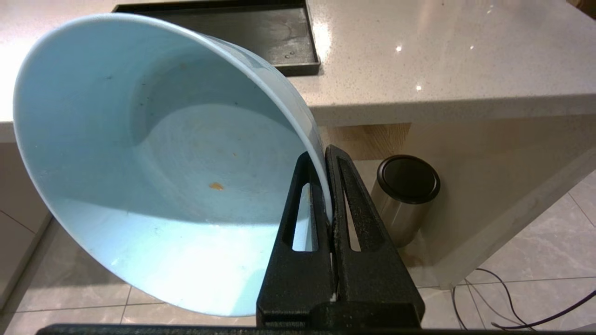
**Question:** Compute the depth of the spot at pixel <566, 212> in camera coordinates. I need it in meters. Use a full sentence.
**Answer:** Relative to the camera, the spot at pixel <566, 212> sits at a depth of 1.25 meters.

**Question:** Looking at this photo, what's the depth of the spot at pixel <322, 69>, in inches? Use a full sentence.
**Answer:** The spot at pixel <322, 69> sits 17 inches from the camera.

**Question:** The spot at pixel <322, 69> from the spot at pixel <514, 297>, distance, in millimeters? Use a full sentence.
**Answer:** The straight-line distance between the spot at pixel <322, 69> and the spot at pixel <514, 297> is 1105 millimeters.

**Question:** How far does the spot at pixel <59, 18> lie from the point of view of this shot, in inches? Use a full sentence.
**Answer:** The z-distance from the camera to the spot at pixel <59, 18> is 22 inches.

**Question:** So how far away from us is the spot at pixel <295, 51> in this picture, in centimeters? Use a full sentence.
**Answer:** The depth of the spot at pixel <295, 51> is 47 centimeters.

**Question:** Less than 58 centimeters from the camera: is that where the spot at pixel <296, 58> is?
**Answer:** Yes.

